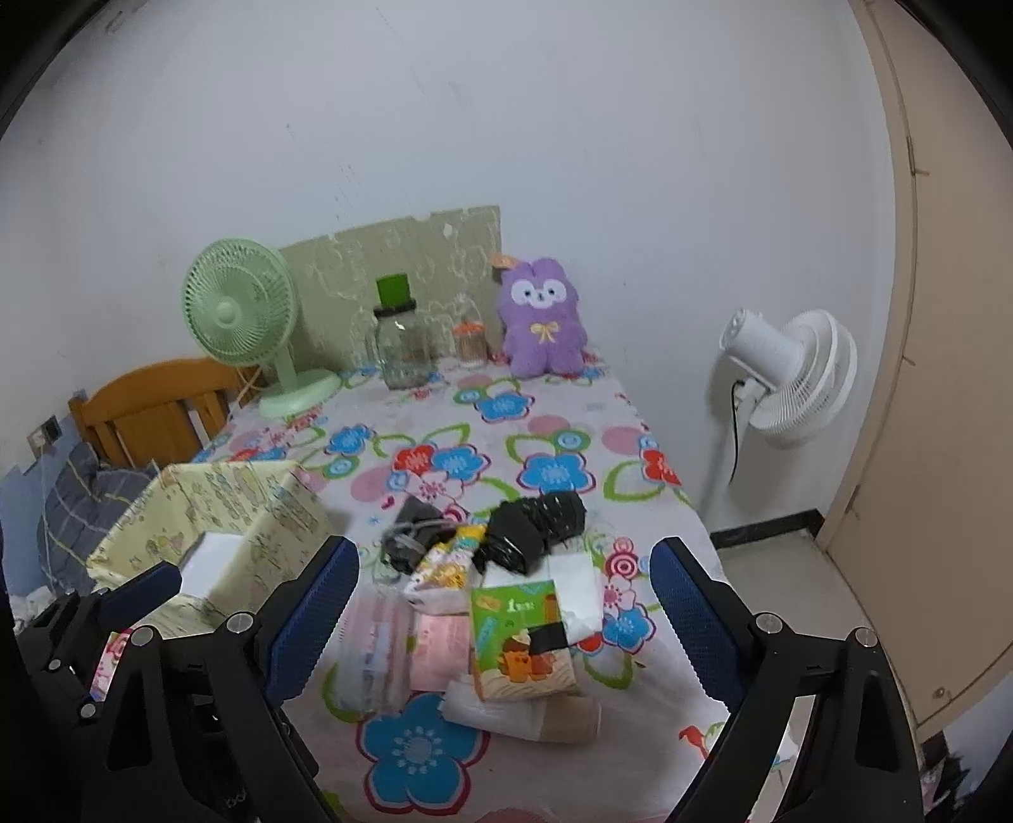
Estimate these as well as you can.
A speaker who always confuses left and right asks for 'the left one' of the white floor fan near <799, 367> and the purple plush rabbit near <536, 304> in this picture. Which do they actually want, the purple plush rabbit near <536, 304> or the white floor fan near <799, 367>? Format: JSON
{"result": "the white floor fan"}
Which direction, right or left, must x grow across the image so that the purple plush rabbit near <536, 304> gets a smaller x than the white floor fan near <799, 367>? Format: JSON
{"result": "right"}
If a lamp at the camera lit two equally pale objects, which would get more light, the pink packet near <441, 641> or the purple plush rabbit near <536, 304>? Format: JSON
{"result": "the pink packet"}
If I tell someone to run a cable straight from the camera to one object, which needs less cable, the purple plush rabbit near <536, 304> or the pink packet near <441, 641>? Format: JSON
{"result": "the pink packet"}
